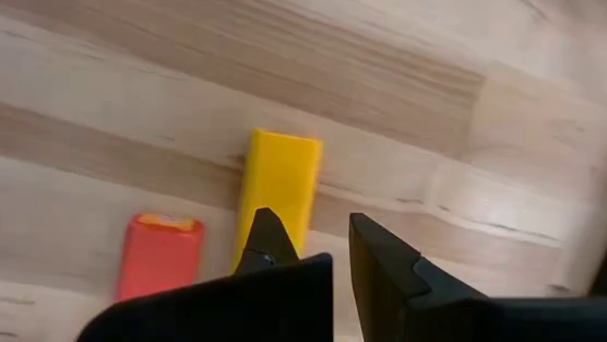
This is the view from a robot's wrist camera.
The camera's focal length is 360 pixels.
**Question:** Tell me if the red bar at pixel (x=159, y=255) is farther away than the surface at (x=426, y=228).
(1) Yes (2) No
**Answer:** (2)

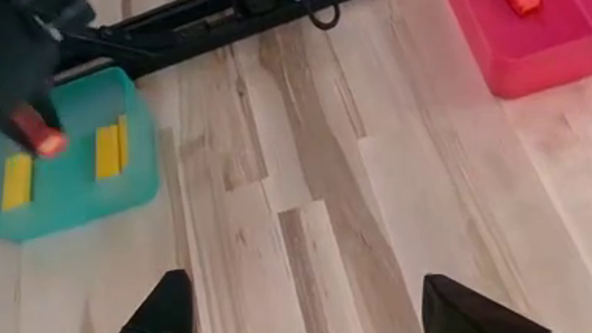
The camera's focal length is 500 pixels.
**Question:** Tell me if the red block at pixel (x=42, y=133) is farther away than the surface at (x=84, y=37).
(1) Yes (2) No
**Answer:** (2)

